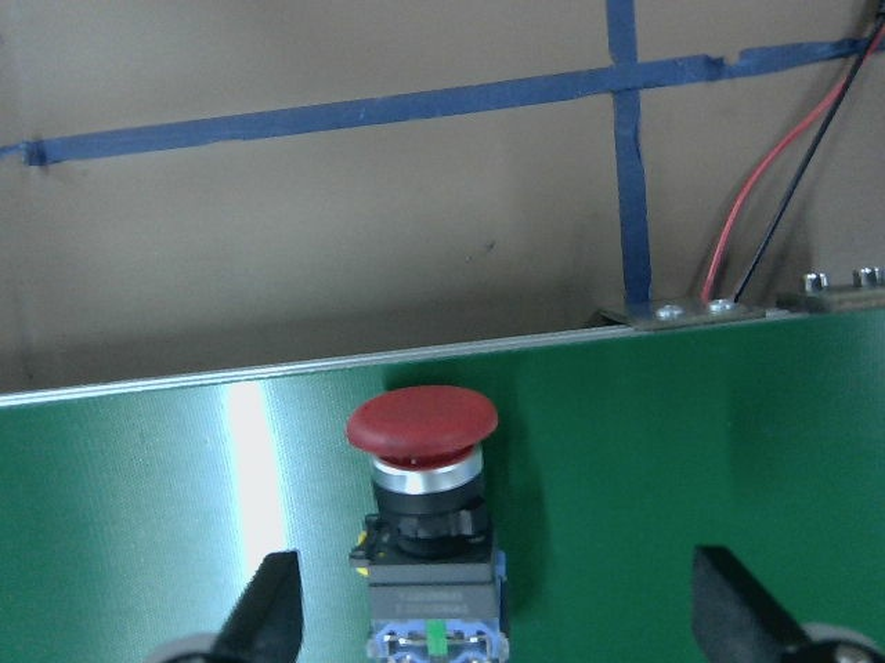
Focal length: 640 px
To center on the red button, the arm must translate left.
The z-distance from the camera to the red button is 6.5 in.
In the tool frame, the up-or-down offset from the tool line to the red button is 1.3 in up.
